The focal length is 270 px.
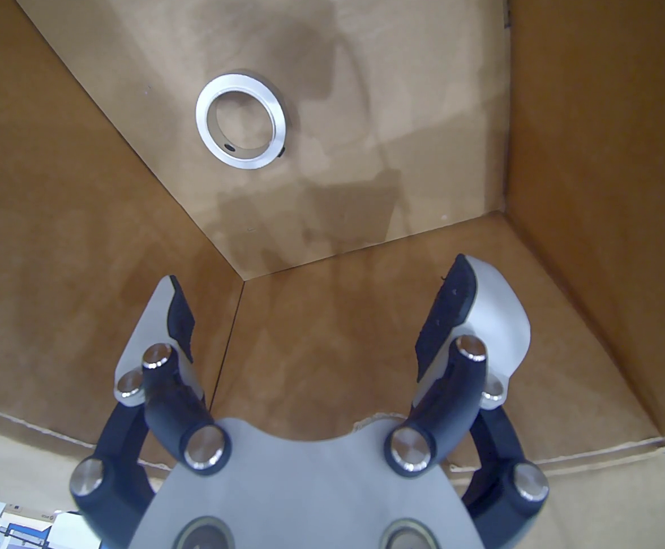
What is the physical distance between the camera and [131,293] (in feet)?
0.461

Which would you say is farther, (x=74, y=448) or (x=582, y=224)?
(x=582, y=224)

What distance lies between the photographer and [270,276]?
23.7 centimetres

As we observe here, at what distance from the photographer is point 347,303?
0.628ft

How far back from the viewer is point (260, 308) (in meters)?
0.217

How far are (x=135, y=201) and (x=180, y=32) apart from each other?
0.095 m

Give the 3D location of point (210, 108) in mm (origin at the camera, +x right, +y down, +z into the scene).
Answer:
(-66, -89, 135)

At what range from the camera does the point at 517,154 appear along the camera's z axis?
15.6 centimetres

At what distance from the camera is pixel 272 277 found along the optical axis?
0.235 meters

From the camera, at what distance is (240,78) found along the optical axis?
0.124 meters

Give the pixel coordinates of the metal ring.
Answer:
(243,120)

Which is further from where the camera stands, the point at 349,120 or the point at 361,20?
the point at 349,120

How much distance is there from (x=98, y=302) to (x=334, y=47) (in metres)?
0.172

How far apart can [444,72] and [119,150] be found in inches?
7.50

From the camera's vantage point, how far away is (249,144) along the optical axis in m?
0.157

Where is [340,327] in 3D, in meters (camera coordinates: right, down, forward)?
(0.003, 0.035, 0.181)

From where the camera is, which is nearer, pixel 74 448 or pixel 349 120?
pixel 74 448

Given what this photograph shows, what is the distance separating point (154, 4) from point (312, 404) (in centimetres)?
21.9
